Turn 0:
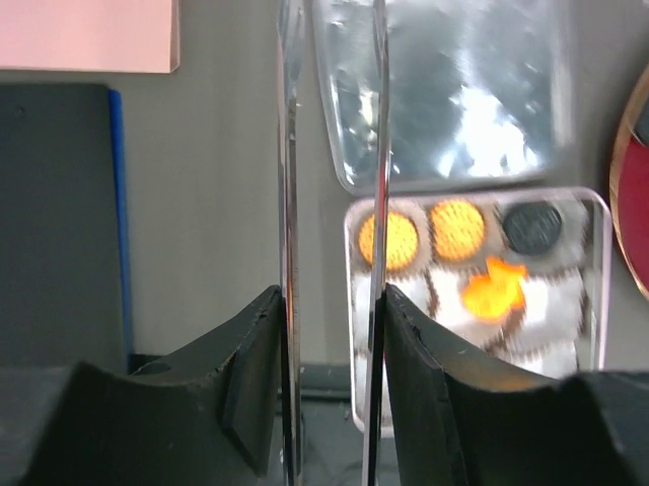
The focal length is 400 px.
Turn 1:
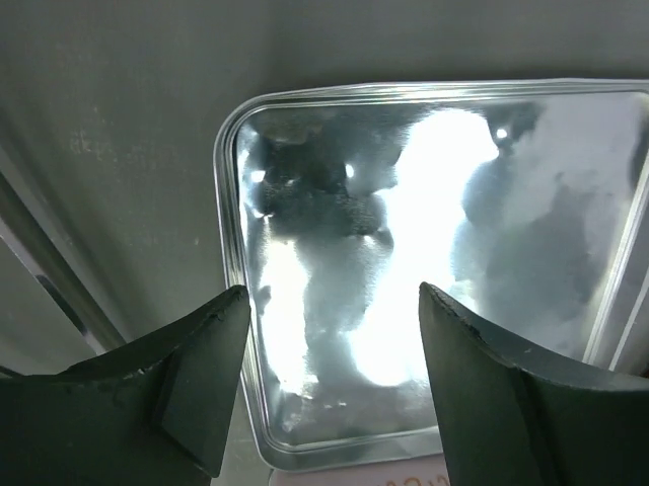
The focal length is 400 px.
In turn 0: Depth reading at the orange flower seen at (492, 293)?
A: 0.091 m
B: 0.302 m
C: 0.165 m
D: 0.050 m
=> B
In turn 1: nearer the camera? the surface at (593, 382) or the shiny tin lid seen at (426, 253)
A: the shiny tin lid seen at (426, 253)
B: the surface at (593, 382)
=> B
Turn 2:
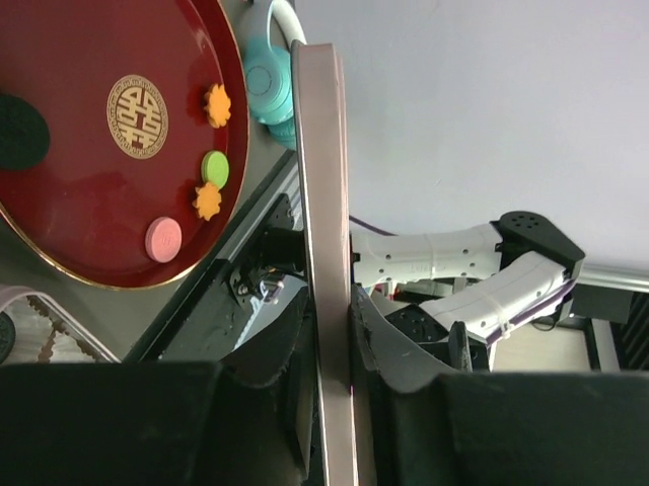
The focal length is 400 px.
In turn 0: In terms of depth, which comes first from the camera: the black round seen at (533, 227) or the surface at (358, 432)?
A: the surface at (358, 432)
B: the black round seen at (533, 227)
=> B
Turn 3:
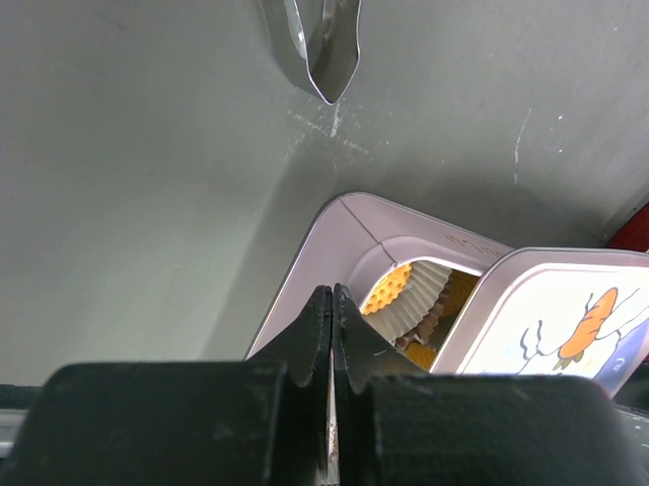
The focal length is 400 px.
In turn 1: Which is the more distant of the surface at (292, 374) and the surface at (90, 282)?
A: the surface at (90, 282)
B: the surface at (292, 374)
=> B
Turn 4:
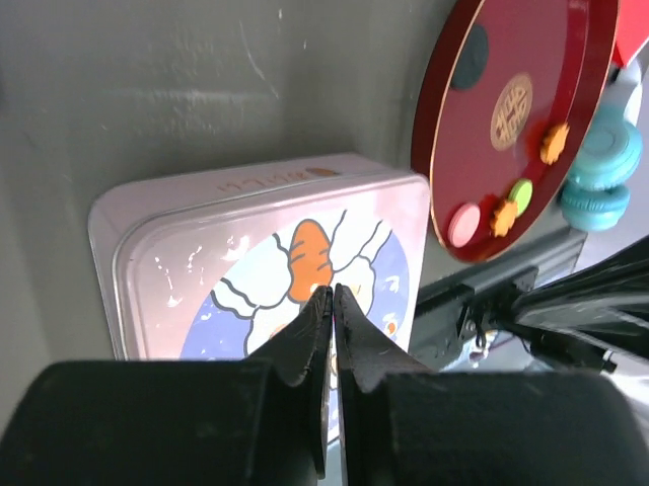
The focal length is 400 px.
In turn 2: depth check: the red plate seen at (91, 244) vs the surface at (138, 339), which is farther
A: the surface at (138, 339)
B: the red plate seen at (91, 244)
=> A
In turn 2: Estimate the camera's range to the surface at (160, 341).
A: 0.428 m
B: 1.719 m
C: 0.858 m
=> A
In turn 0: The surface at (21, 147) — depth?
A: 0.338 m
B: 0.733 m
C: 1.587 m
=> A
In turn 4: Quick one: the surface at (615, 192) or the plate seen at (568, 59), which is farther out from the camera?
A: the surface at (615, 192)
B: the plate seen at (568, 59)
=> A
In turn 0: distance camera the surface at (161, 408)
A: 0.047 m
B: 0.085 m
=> A
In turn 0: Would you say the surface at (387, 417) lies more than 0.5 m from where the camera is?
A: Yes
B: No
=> B
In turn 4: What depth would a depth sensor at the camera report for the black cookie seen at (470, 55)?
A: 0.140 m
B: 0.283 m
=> B
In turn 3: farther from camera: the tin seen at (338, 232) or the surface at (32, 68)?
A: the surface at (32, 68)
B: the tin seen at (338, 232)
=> B
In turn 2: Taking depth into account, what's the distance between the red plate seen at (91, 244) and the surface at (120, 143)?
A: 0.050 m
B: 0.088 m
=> B
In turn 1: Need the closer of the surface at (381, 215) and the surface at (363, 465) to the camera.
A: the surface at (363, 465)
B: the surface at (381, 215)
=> B
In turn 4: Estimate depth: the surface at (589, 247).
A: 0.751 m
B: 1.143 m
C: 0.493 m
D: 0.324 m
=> A
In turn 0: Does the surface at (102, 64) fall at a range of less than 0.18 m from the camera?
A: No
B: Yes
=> A
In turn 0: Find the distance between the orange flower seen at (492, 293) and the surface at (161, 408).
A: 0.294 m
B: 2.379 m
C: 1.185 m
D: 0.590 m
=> A
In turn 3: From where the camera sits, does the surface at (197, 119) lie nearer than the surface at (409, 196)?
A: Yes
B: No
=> A
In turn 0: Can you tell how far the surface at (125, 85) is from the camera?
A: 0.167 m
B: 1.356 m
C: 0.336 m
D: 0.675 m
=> C
